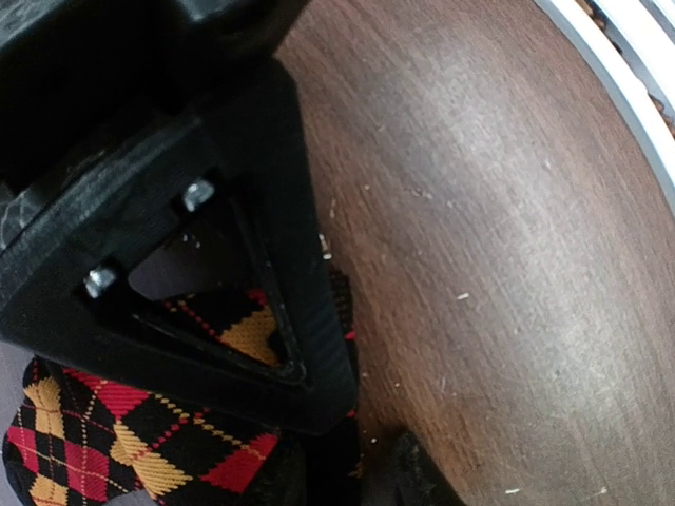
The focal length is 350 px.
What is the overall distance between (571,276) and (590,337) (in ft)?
0.062

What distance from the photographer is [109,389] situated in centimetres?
10.7

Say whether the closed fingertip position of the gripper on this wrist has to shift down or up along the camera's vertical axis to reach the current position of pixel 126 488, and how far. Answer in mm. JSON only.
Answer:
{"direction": "down", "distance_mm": 47}

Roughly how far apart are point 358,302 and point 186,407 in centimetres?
6.6

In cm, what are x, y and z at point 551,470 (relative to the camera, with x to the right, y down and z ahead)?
(6.3, 6.4, 8.4)

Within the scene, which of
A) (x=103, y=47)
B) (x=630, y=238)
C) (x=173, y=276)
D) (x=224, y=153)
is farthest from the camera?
(x=173, y=276)

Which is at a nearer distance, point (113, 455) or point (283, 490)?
point (283, 490)

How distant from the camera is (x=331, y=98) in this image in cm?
10.2

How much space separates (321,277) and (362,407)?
4.8 cm

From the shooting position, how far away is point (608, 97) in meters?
0.082

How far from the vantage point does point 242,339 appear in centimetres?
9.3

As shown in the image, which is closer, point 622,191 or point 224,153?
point 224,153

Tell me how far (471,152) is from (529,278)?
0.127 feet

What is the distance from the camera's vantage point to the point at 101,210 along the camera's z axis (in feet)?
0.137

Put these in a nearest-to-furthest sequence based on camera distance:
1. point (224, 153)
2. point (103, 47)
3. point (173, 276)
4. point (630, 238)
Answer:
1. point (103, 47)
2. point (224, 153)
3. point (630, 238)
4. point (173, 276)

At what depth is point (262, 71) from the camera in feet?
0.163

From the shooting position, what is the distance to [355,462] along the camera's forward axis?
8.7cm

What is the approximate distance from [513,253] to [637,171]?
51 mm

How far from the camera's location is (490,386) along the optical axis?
9.0 centimetres

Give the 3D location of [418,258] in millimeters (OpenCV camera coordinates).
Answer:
(19, -1, 95)

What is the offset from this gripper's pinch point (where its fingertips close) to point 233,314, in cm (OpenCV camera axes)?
(-3.3, -3.9, 0.3)

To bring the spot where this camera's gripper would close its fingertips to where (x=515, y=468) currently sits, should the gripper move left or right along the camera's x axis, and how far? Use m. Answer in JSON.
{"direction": "right", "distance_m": 0.050}

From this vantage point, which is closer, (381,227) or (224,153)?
(224,153)

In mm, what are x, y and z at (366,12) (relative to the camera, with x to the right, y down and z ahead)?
(7, -85, 100)

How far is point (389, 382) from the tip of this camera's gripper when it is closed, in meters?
0.023

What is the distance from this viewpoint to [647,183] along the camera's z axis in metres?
0.080
